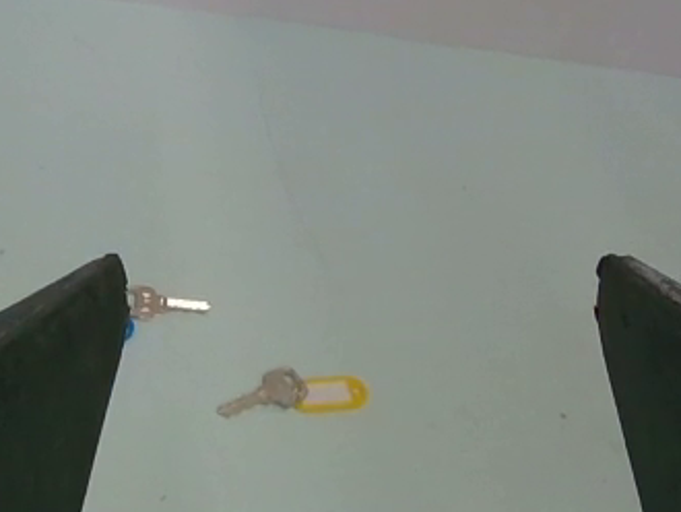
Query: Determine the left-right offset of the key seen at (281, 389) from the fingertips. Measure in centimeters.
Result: Roughly 4.8 centimeters to the left for the key seen at (281, 389).
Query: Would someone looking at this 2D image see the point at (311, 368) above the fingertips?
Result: No.
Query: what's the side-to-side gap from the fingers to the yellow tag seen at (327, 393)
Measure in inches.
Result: 0.9 inches to the left.
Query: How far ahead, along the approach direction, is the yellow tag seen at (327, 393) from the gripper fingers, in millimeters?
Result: 126 millimeters forward.
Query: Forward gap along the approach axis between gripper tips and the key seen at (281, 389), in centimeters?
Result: Still 12.5 centimeters.
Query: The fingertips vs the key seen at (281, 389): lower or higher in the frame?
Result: In the frame, the fingertips appear higher than the key seen at (281, 389).
